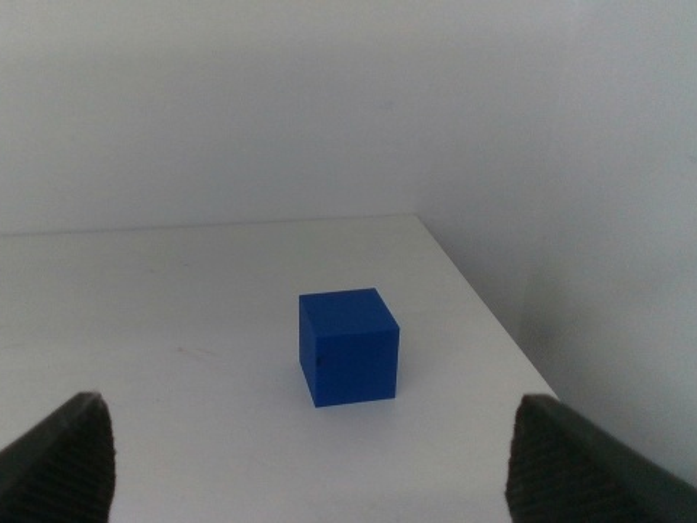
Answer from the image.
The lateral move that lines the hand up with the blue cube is three centimetres right.
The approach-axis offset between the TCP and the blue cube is twenty-four centimetres.
